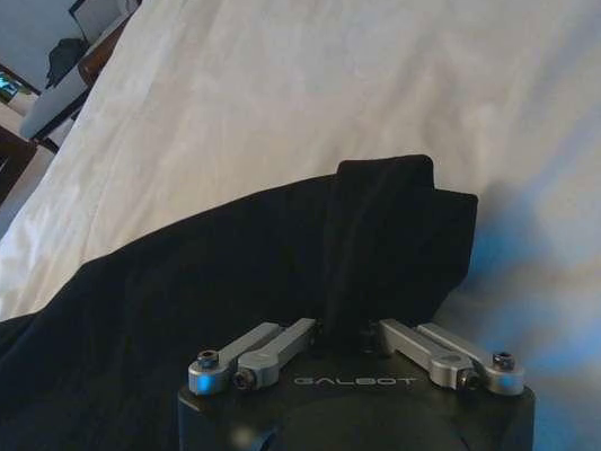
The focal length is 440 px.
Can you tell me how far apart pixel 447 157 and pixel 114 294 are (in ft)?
0.750

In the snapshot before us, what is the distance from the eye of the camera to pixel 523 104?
0.715ft

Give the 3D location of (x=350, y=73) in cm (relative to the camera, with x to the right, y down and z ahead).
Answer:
(3.8, -11.7, 33.6)

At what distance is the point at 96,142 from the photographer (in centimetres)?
67.0

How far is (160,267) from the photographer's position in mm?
297

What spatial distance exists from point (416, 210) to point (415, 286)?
0.107 ft

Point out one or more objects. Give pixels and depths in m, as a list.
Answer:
- clothes (222, 289): 0.263 m

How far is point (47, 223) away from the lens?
597 millimetres

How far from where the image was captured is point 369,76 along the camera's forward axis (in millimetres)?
320

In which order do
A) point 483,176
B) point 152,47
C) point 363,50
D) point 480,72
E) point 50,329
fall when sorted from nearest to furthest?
point 483,176 < point 480,72 < point 50,329 < point 363,50 < point 152,47

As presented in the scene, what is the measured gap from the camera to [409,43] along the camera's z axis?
30.7cm

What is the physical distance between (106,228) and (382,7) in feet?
1.121

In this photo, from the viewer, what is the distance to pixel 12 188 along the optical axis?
4.247m

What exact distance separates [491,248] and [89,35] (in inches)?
159.00

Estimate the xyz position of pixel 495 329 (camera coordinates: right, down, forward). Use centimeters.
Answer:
(7.7, 4.1, 17.2)

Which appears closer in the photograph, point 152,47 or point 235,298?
point 235,298

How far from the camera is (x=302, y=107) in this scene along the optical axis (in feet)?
1.170

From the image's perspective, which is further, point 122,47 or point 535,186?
point 122,47
